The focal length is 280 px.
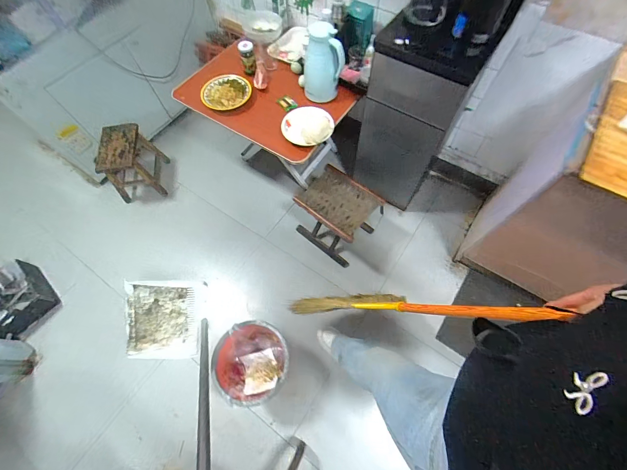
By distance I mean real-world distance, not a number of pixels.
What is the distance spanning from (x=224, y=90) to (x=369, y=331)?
1153mm

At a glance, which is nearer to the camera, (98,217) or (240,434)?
(240,434)

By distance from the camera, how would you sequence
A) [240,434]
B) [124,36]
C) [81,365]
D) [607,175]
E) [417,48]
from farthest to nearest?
[124,36]
[81,365]
[240,434]
[417,48]
[607,175]

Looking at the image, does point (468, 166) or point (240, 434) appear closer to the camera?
point (240, 434)

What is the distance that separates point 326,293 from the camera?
1.294m

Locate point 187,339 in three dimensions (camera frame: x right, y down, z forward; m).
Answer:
(-0.397, 0.330, 0.886)

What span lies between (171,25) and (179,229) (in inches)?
42.95

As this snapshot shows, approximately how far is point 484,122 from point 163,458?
1794 mm

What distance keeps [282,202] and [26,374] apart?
4.222 feet

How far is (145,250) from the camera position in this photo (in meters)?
1.370

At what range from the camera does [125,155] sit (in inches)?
50.32

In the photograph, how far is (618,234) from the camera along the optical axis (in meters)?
0.847

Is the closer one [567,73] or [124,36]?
[567,73]

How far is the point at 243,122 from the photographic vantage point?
1077mm

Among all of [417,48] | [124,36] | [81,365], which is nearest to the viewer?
[417,48]

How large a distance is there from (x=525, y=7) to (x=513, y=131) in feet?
1.428

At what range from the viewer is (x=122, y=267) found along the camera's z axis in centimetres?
130.9

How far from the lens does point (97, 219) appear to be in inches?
57.34

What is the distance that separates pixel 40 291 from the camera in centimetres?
125.0

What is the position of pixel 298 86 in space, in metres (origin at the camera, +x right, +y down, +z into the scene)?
(-0.062, -0.599, 1.137)

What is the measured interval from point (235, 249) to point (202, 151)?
625 mm

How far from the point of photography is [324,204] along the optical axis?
3.757ft

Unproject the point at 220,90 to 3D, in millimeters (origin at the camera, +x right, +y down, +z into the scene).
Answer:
(-362, -563, 1101)
